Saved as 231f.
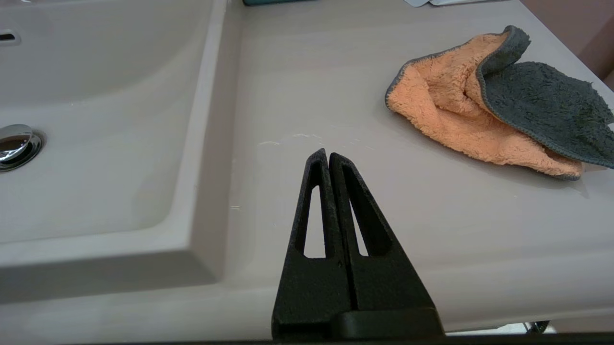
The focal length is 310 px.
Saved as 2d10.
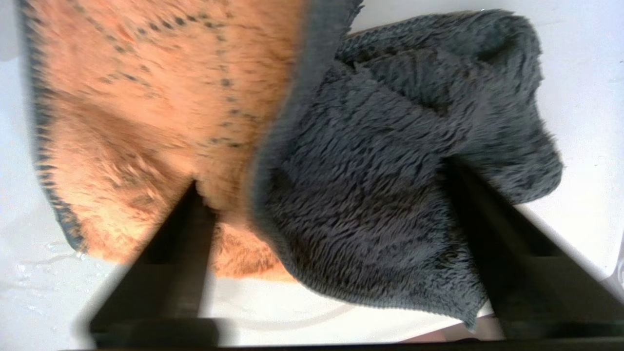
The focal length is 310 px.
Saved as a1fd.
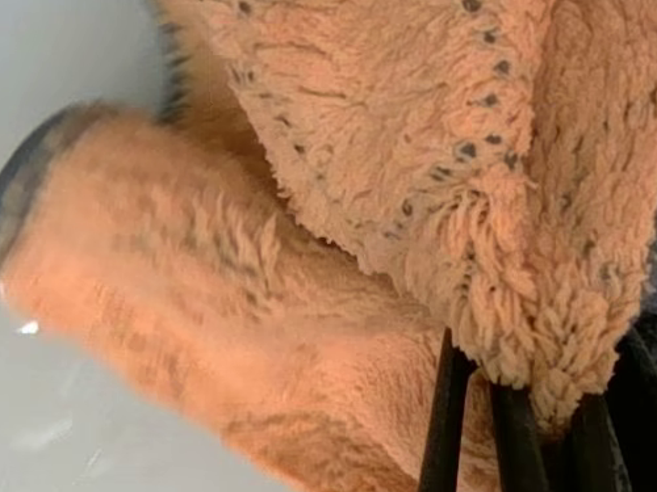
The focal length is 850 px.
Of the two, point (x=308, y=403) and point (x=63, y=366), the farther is point (x=63, y=366).
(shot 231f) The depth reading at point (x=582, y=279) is 20.1 centimeters.
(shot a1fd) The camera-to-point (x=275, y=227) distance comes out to 12.9 centimeters.
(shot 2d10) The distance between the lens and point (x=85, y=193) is 10.3 centimeters.
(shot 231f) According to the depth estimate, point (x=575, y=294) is 20.1 centimeters from the camera.
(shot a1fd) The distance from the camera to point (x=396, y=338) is 12.8 centimeters.
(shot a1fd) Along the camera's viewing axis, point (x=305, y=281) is 12.8 centimeters out.
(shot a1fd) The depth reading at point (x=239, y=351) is 13.7 centimeters.
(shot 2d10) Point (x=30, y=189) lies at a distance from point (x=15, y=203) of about 1.0 centimeters.
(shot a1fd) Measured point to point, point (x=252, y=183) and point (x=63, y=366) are 6.2 centimeters apart.
